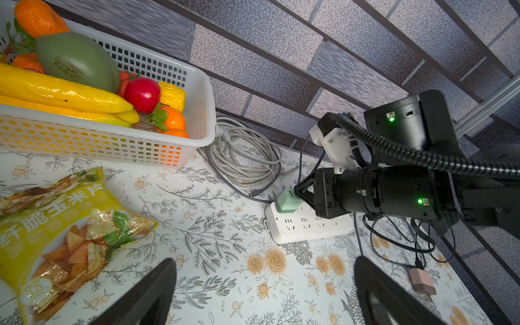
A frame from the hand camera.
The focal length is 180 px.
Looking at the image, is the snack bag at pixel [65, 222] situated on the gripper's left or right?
left
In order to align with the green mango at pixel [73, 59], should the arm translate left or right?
left
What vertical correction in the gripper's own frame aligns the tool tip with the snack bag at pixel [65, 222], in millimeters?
59 millimeters down
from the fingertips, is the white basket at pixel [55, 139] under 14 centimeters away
no
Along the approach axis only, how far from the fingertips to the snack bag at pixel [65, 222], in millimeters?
88 millimeters
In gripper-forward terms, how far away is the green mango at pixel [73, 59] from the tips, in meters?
0.243 meters
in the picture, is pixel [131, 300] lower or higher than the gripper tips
lower
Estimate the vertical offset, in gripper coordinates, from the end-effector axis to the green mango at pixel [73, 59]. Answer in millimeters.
93 millimeters up
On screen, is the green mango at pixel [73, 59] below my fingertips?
no
